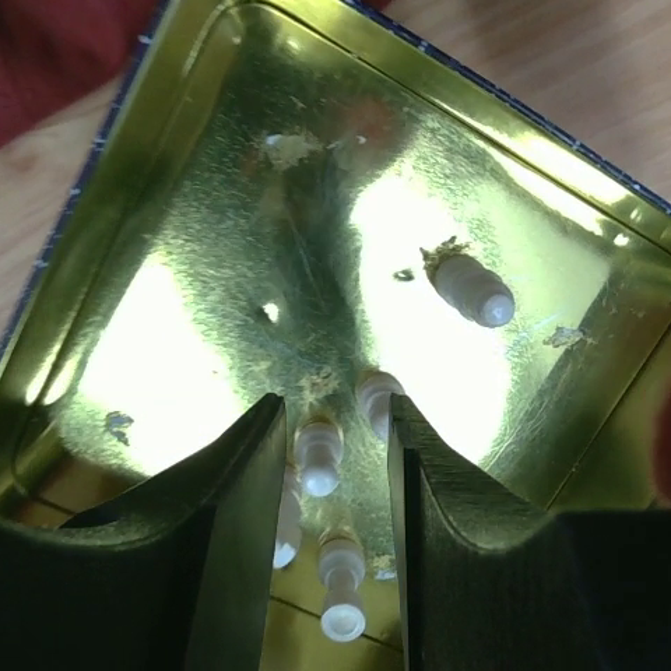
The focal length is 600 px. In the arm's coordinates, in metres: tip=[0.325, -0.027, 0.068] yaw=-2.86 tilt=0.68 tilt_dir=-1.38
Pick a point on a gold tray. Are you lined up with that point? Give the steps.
Gold tray: at (315, 154)
Spot straight below the gripper: (333, 365)
Gap right in the image: about -0.005 m
Gap up in the image: about 0.065 m
Image right, in the arm's axes = (cos(yaw), sin(yaw)) = (cos(-2.86), sin(-2.86)) = (-0.961, -0.278)
Image up, in the arm's axes = (-sin(yaw), cos(yaw)) = (0.278, -0.961)
Move = gap right * image right + gap up * image up = -0.005 * (-0.961, -0.278) + 0.065 * (0.278, -0.961) = (0.023, -0.061) m
Goal = tip + move = (0.325, -0.027) + (0.023, -0.061) = (0.348, -0.088) m
Distance to move = sqrt(0.023^2 + (-0.061)^2) = 0.065 m
Lined up (within 0.02 m)? 0.065 >= 0.02, so no
